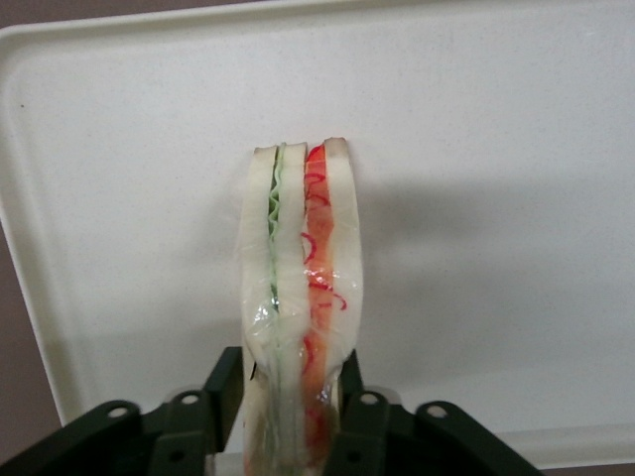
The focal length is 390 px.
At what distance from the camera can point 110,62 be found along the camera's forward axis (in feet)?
0.616

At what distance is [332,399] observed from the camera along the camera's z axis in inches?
5.30

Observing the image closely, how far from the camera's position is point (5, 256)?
214 millimetres

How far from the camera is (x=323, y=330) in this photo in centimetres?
13.7

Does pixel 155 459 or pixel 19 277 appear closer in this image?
pixel 155 459

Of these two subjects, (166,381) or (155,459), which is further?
(166,381)

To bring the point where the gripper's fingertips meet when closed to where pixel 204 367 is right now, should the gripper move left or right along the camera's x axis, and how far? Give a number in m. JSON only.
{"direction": "left", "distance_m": 0.056}

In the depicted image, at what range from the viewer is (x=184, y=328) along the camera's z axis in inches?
8.73

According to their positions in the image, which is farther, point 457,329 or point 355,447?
point 457,329

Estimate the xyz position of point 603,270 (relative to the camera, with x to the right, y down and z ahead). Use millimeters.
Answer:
(158, 15, 213)

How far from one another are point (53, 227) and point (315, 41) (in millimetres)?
170

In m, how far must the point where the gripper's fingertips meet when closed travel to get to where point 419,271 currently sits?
0.091

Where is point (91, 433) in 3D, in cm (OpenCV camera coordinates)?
(-5.9, 4.9, 9.9)

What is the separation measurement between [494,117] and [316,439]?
0.171 m

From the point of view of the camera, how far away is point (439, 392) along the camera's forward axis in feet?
0.758

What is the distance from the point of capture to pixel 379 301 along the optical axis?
0.713 ft

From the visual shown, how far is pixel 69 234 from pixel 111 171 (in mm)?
44

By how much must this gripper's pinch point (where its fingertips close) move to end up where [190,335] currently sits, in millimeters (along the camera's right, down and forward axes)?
(-63, 1, 59)

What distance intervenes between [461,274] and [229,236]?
0.129 meters

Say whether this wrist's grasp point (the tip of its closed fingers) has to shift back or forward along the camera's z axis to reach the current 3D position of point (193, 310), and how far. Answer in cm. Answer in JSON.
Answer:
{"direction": "forward", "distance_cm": 5.6}

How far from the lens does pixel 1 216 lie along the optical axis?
0.669 ft

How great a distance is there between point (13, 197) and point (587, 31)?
302 millimetres

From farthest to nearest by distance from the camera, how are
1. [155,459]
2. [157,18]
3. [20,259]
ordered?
[20,259], [157,18], [155,459]

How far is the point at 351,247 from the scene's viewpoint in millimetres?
145

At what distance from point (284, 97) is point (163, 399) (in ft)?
0.621

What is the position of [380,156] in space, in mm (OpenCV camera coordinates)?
(31, -45, 198)

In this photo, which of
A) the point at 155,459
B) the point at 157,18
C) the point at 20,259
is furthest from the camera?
the point at 20,259
